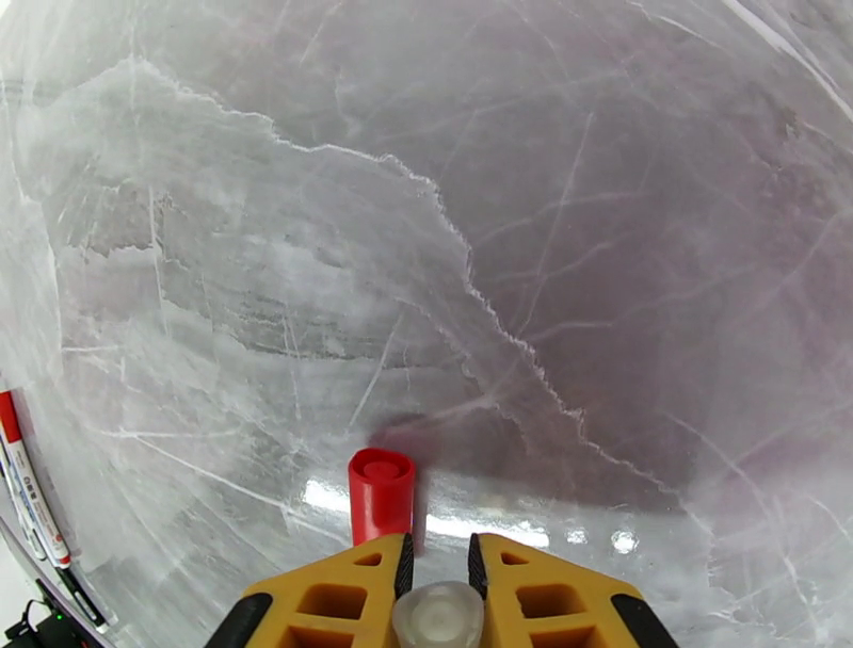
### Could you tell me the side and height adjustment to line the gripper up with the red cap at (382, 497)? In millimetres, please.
left by 15, then up by 4

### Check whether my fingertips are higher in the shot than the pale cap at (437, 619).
yes

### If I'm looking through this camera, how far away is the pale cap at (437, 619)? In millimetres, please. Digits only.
61

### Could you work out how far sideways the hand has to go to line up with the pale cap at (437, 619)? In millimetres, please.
left by 2

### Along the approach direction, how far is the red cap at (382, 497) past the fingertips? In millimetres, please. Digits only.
13

